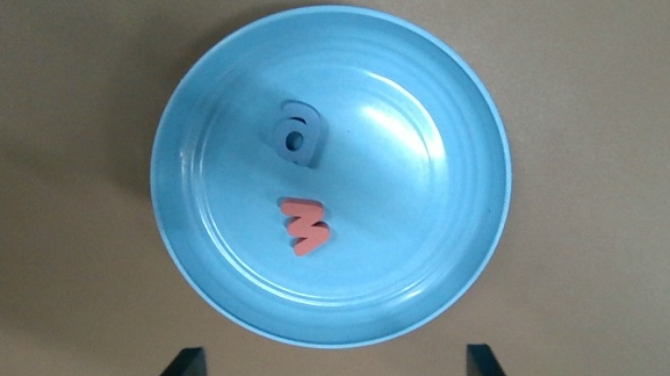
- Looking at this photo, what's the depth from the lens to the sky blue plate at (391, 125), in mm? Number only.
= 257
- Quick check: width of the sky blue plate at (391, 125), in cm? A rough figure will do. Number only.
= 19
